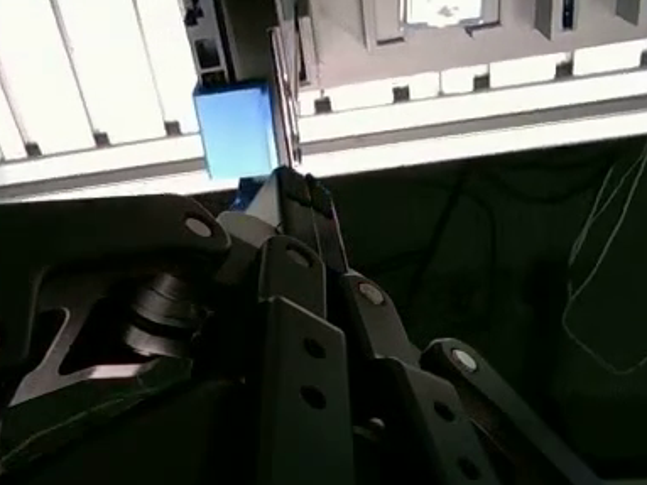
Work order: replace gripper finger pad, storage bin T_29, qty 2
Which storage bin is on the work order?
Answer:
T_29
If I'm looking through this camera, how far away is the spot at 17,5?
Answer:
312 mm.
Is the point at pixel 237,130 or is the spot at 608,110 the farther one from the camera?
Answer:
The spot at 608,110.
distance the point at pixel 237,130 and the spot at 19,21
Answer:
199 mm.
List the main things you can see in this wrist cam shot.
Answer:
Black gripper linkages, blue block, pale slotted fixture, thin loose strand
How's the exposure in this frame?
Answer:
Uneven: the top is bright and blown out in places, while the lower part is very dark.
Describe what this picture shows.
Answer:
A black jointed gripper reaches toward a blue block-like part at the edge of a bright, slotted pale fixture, with a dark area below.
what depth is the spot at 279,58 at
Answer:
181 mm.
